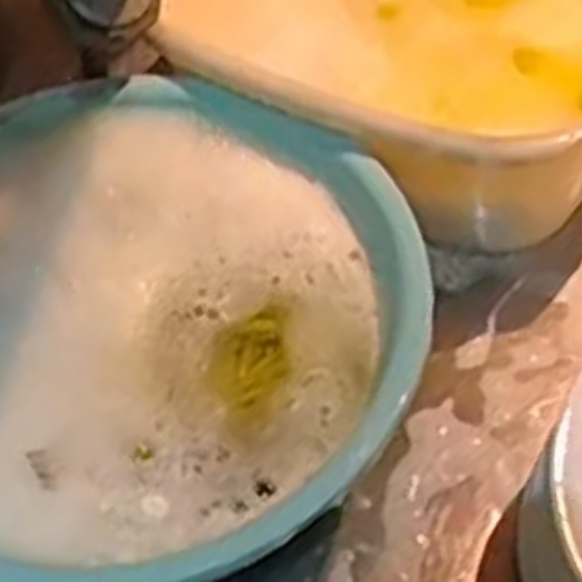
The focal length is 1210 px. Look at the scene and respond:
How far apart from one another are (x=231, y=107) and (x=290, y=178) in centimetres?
5.7

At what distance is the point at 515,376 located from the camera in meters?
0.717

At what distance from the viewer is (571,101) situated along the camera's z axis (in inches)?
28.20

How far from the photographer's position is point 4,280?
65.4 cm

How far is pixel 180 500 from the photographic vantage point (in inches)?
22.70

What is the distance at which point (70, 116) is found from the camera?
2.331ft

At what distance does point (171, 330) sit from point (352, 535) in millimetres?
147

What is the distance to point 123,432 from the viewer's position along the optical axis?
23.47 inches

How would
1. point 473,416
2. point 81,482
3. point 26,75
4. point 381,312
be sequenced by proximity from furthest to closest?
point 26,75, point 473,416, point 381,312, point 81,482

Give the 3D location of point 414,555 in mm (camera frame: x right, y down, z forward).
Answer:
(66, 141, 642)

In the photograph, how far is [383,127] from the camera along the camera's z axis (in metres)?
0.664

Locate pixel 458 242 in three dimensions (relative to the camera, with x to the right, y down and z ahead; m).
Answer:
(0.105, -0.030, 0.762)

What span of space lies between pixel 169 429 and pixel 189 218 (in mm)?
140

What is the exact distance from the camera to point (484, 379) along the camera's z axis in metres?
0.714

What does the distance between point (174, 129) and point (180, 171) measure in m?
0.028

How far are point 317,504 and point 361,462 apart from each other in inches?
1.20

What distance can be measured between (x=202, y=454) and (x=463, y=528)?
159 millimetres

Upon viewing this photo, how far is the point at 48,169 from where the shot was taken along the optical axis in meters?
0.693

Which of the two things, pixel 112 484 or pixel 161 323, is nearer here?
pixel 112 484

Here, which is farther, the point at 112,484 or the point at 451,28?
the point at 451,28

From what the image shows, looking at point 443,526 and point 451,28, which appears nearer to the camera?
point 443,526

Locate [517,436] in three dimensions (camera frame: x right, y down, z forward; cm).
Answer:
(13.0, 8.4, 69.3)

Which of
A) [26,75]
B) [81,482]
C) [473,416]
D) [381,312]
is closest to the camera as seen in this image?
[81,482]
